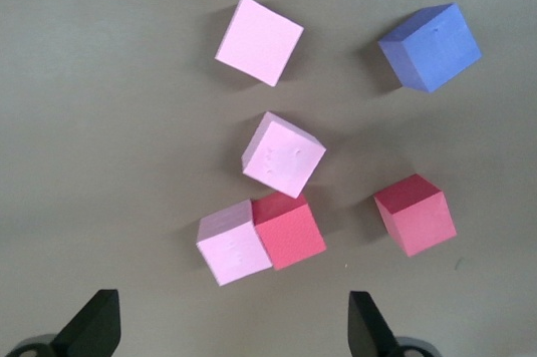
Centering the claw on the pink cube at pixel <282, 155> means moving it 3.4 cm right and 5.2 cm up.
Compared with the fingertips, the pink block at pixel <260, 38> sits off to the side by 1.2 cm right.
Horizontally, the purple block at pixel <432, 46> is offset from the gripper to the right.
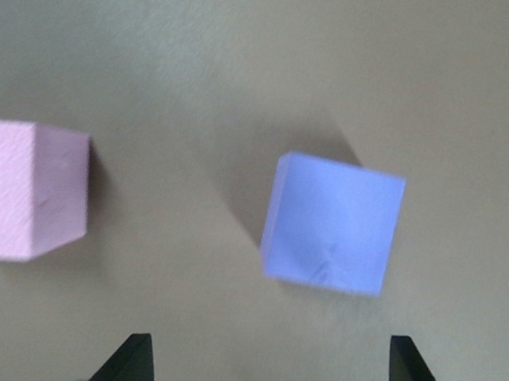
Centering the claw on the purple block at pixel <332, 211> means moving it 2.8 cm right and 5.7 cm up.
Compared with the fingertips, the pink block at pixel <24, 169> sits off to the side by 11.0 cm left.
